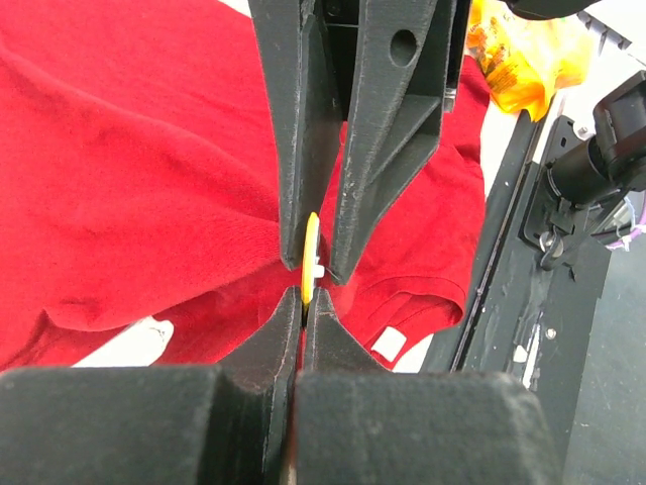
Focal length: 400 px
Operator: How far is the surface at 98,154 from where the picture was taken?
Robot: I'd say 330 millimetres.
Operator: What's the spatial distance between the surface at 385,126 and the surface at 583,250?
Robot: The distance is about 424 millimetres.
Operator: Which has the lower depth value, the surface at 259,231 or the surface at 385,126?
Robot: The surface at 385,126.
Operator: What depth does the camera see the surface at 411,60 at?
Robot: I'd say 113 millimetres.
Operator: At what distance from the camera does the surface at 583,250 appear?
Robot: The depth is 443 millimetres.
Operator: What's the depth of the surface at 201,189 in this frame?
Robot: 345 millimetres from the camera.
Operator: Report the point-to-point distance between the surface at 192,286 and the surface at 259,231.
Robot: Somewhere around 73 millimetres.
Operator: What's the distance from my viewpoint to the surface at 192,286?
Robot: About 317 millimetres from the camera.
